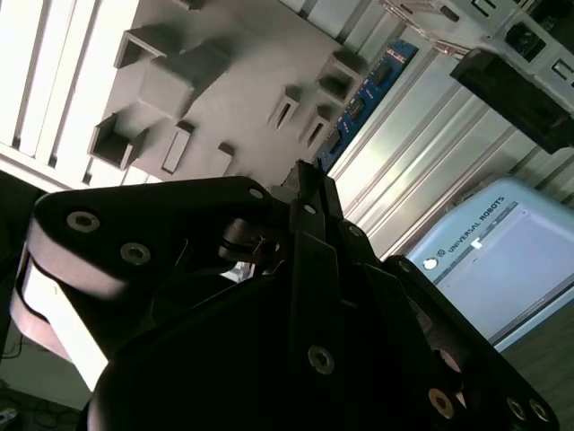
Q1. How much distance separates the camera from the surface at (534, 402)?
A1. 87 mm

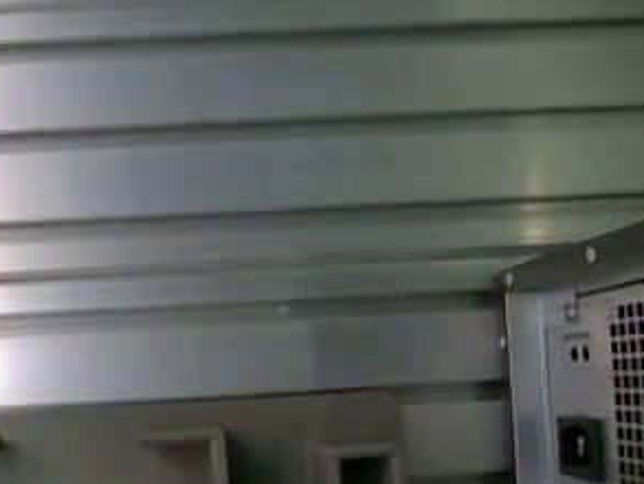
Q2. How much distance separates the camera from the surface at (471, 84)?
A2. 410 mm

